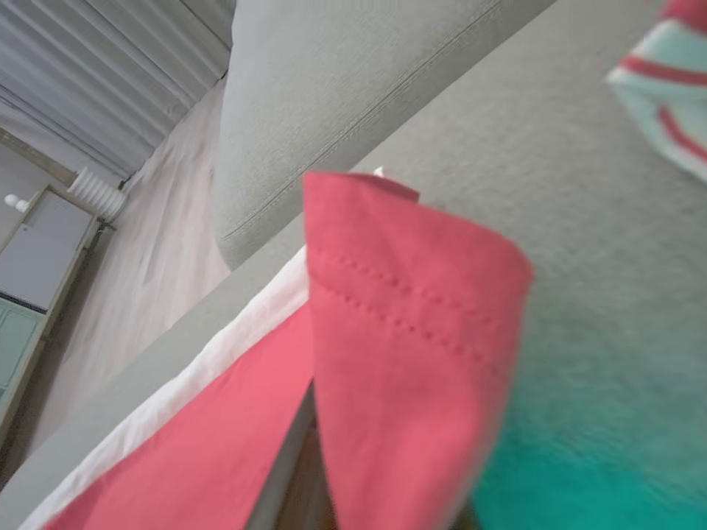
Operator: Let me know the depth of the spot at [582, 419].
Robot: 8.3 cm.
Operator: Say how far the spot at [704, 280] is from the spot at [501, 138].
Robot: 10.0 cm.
Operator: Which is closer: the spot at [501, 138], the spot at [150, 360]?
Robot: The spot at [501, 138].
